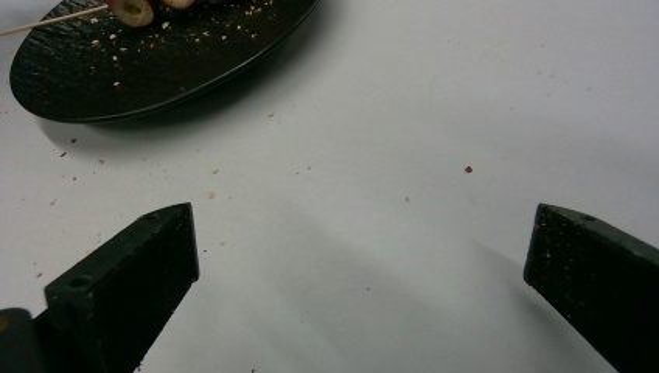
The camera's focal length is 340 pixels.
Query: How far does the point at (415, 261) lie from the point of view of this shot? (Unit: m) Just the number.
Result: 0.114
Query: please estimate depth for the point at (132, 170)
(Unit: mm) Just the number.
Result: 167
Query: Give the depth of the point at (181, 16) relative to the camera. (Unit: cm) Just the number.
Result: 22.8
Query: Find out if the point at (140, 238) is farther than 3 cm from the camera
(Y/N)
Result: Y
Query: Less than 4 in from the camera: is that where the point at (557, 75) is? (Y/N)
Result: N
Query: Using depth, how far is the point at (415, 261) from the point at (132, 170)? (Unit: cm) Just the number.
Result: 14.2
